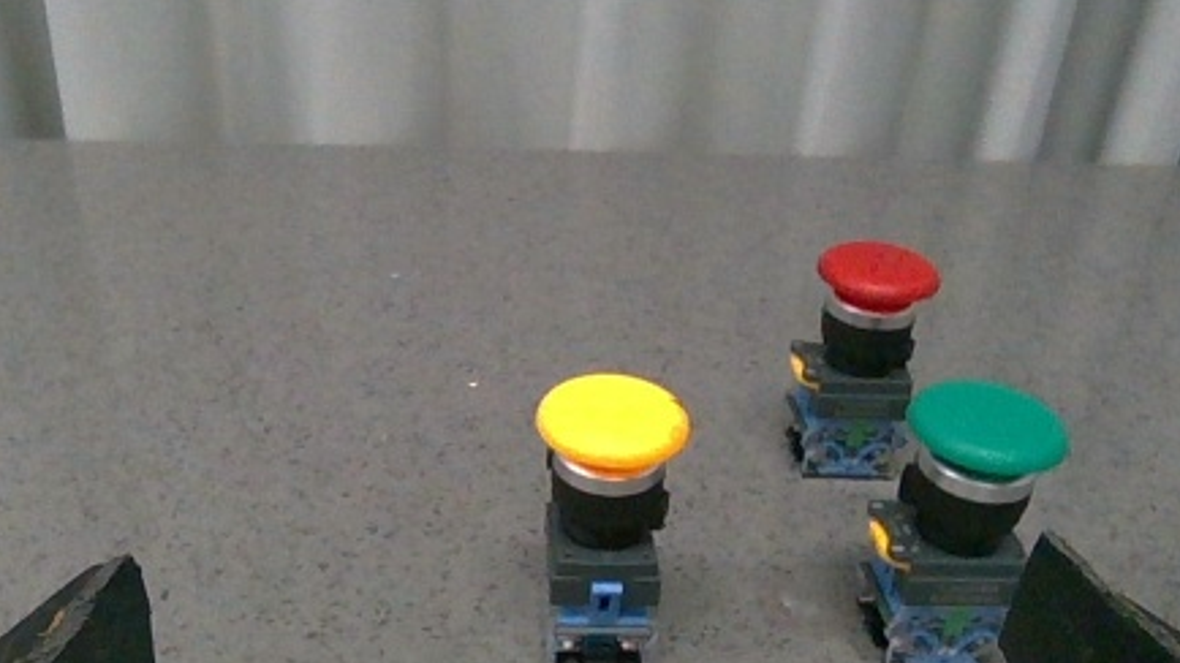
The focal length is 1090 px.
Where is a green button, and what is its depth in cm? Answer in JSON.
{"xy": [982, 427], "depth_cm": 26.7}
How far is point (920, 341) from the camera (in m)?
0.46
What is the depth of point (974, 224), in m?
0.58
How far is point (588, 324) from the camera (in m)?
0.47
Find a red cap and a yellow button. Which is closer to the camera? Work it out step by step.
Red cap: pixel (879, 278), depth ≈ 34.3 cm
Yellow button: pixel (613, 422), depth ≈ 27.0 cm
Comparison: 27.0 < 34.3
Closer to the camera: yellow button
